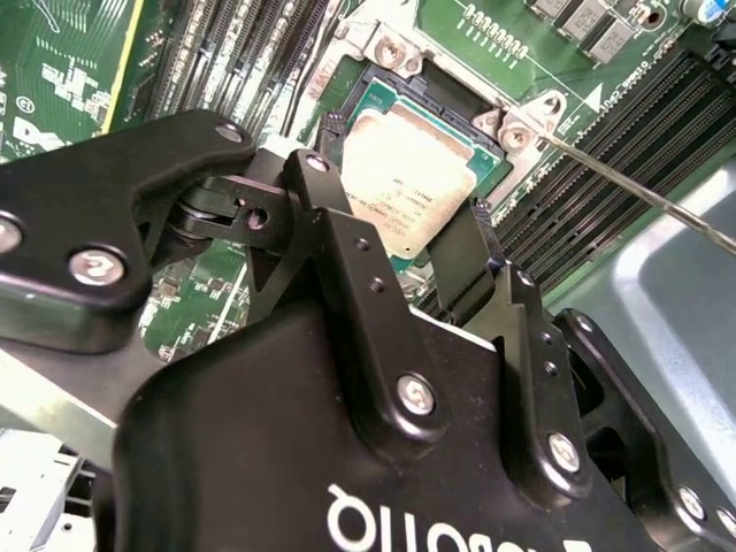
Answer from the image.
distance camera the cpu at [403, 173]
Use inches. Roughly is fine. Use a full sentence. The camera depth at the cpu at [403, 173] is 6 inches.
Tell me how far into the scene pixel [575, 280] sits, measured from the camera. Use inches. Roughly is fine. Use a full sentence. Pixel [575, 280] lies at roughly 7 inches from the camera.
Which has the larger depth value, pixel [316, 165] or pixel [659, 222]? Use a full sentence. Of pixel [316, 165] and pixel [659, 222], the more distant from the viewpoint is pixel [659, 222].
